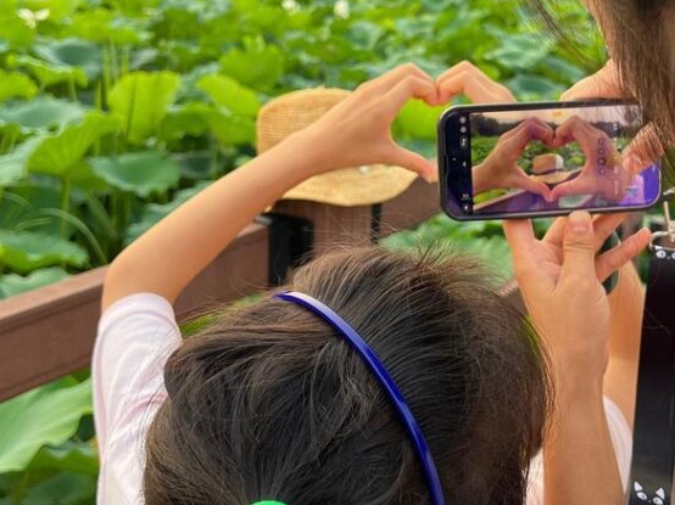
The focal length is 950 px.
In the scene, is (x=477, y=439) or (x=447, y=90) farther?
(x=447, y=90)

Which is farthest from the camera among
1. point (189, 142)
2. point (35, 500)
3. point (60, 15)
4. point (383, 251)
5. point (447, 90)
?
point (60, 15)

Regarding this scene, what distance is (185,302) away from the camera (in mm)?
1179

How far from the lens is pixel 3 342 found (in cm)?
98

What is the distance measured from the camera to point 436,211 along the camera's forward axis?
1617 mm

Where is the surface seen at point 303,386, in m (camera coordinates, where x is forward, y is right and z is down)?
(0.58, -0.02, 0.08)

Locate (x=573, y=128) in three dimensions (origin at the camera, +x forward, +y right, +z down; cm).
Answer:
(75, 19, -10)

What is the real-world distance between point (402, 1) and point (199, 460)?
5749 mm

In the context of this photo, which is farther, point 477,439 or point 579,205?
point 579,205

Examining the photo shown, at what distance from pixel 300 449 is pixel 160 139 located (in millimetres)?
2124

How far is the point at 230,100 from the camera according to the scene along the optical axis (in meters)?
2.46

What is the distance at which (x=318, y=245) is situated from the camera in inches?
44.2

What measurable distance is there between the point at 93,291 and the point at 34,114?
61.8 inches

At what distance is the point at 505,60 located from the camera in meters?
3.52

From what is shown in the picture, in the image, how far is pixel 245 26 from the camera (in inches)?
159

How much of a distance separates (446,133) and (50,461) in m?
0.91

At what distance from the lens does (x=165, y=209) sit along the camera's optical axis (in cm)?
198

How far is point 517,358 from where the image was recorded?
66cm

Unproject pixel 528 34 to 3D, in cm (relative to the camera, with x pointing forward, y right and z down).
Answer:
(390, 80, -92)

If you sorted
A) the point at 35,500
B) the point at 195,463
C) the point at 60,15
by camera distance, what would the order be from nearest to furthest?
the point at 195,463 < the point at 35,500 < the point at 60,15

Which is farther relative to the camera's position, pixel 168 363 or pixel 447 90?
pixel 447 90

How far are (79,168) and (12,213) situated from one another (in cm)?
20

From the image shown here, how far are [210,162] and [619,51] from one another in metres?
2.23
